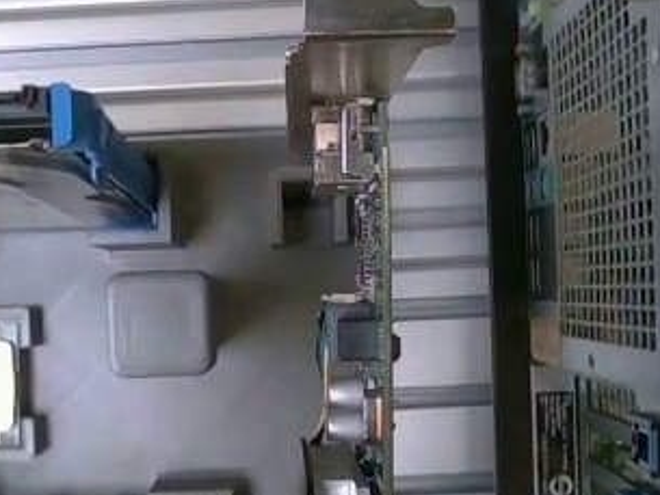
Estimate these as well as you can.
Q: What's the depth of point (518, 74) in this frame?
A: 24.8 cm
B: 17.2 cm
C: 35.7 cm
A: C
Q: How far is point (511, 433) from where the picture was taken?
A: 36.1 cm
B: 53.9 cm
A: A
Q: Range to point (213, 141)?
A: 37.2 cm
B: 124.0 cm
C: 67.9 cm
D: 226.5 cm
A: A
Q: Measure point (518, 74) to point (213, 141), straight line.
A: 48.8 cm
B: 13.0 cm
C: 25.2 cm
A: B
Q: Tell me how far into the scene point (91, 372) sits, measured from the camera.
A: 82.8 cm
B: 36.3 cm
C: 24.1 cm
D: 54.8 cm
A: B
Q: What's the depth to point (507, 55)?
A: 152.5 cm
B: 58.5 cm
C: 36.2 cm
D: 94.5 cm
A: C
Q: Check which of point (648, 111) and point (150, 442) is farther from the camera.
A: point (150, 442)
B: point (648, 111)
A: A
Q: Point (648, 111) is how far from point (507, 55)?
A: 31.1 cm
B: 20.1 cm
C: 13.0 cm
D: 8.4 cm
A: C
